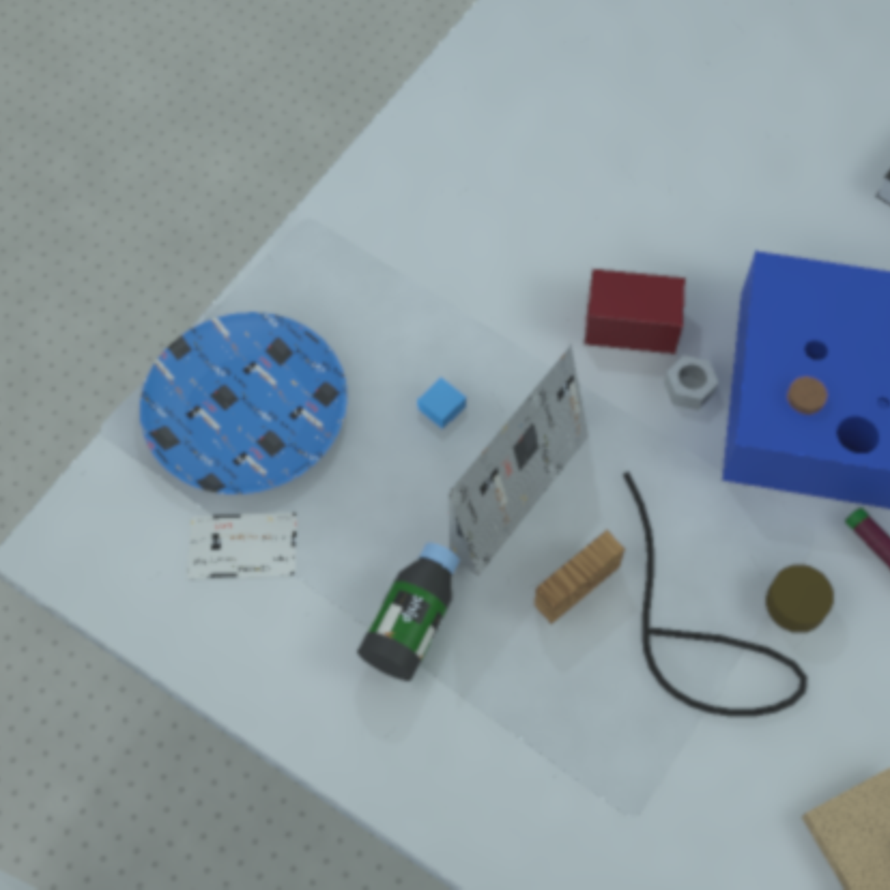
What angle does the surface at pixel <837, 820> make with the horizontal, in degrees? 0°.
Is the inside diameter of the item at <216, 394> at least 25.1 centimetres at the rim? No.
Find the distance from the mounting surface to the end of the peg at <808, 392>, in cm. 0.9 centimetres.
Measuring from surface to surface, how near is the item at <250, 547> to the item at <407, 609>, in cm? 8.2 centimetres.
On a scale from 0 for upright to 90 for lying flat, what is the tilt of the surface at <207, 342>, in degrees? 64°.
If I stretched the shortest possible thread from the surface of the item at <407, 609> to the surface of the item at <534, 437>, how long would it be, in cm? 0.6 centimetres.
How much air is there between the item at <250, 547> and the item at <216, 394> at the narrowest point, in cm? 1.9 centimetres.
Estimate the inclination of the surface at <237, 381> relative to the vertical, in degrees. 90°.
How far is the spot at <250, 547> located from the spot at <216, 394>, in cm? 14.5 centimetres.
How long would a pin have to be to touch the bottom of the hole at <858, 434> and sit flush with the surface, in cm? 4.6 centimetres.
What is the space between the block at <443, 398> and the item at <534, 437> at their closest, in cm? 7.1 centimetres.
